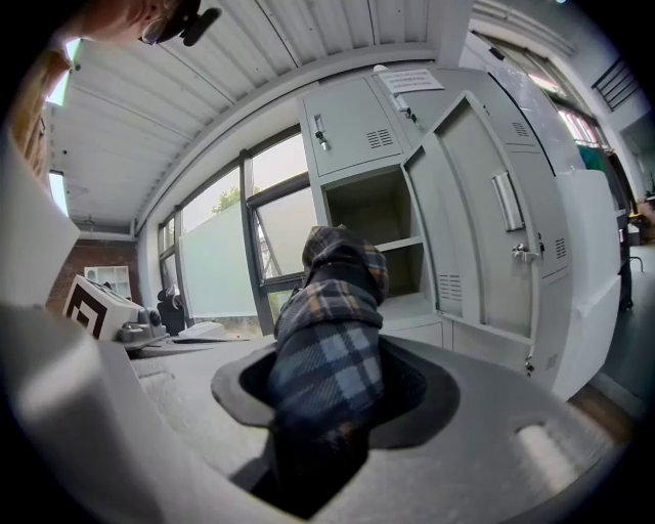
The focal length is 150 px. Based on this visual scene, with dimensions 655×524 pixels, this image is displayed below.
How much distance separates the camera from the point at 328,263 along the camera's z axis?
107 millimetres

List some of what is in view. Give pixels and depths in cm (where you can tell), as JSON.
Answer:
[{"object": "grey locker", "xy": [373, 219], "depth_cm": 79.4}, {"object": "folded umbrella", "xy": [328, 339]}]

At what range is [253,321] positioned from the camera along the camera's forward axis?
5.005ft

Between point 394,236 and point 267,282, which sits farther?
point 267,282

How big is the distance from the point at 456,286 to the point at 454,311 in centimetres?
6.6

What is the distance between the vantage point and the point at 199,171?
58.85 inches

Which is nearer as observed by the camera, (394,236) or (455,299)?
(455,299)

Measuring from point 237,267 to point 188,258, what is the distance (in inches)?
47.93

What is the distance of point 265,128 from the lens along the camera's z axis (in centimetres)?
125.5

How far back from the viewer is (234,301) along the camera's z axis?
1600 millimetres

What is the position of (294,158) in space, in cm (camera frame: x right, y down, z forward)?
(-35.4, -100.9, 137.1)

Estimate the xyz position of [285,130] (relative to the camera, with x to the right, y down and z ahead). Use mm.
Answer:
(-483, -1392, 1360)

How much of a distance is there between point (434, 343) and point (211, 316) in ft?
8.12

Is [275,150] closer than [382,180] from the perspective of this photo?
No

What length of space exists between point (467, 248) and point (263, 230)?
1.58 meters

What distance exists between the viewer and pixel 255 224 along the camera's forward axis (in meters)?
1.46

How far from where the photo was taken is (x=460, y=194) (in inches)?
9.00

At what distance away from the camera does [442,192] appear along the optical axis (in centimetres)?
27.2
